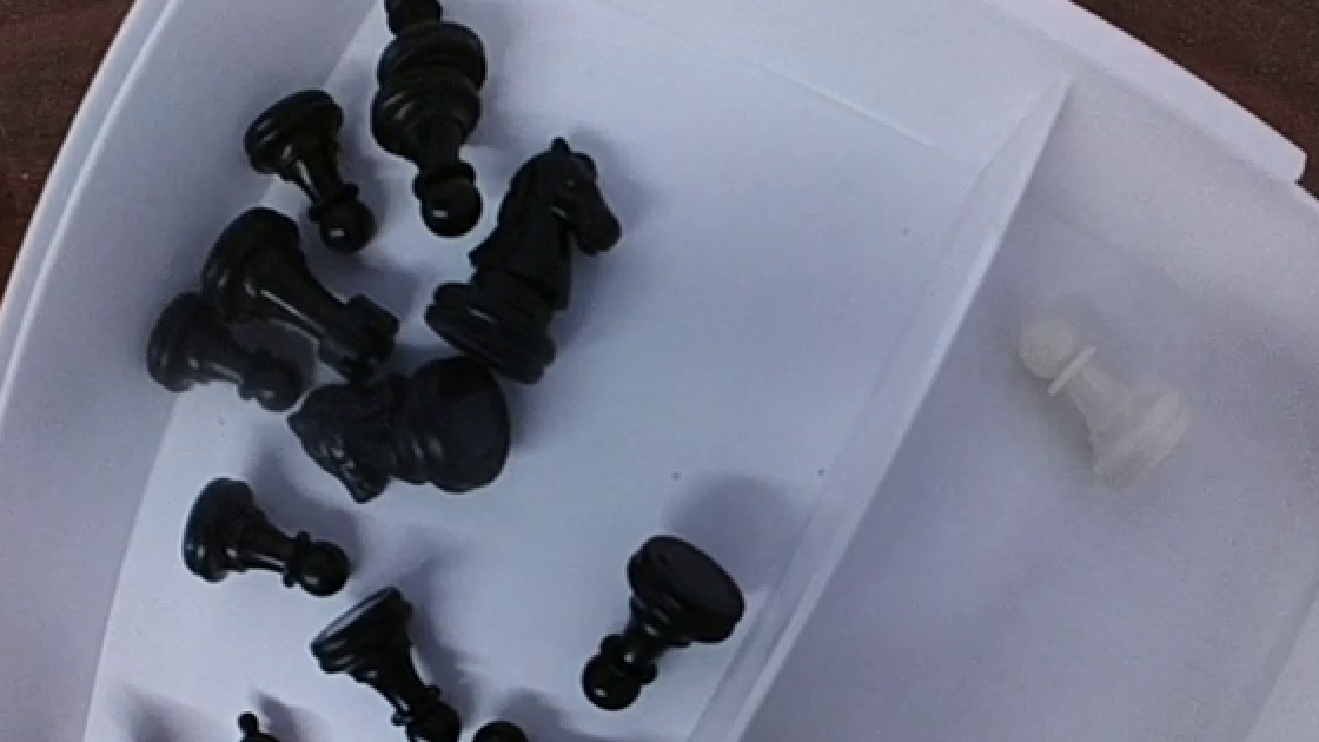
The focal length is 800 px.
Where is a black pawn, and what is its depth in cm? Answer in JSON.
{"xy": [684, 597], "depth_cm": 9.4}
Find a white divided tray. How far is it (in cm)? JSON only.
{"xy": [872, 154], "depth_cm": 10.3}
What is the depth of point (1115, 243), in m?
0.100
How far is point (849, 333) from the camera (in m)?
0.105
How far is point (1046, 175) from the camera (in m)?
0.094
